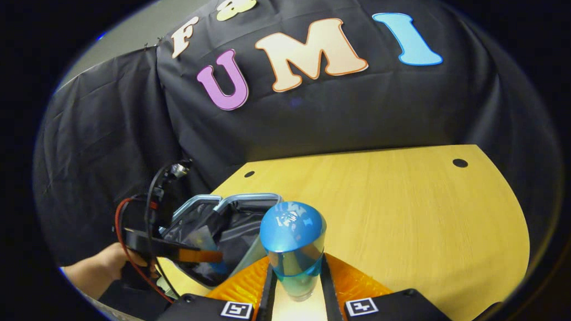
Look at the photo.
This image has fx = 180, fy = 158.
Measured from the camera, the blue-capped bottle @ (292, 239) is 8.0 centimeters away.
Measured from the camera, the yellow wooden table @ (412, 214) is 32.6 centimeters away.
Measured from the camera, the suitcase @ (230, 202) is 54.5 centimeters away.
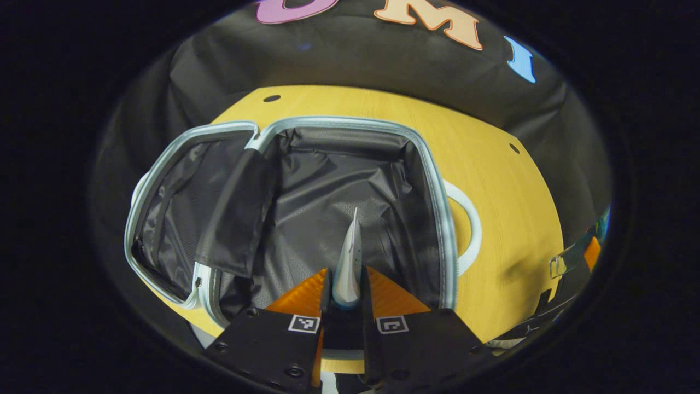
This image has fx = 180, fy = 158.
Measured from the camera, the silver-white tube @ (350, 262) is 12.3 centimeters away.
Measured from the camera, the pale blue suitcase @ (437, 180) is 17.9 centimeters away.
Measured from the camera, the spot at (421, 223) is 18.7 centimeters away.
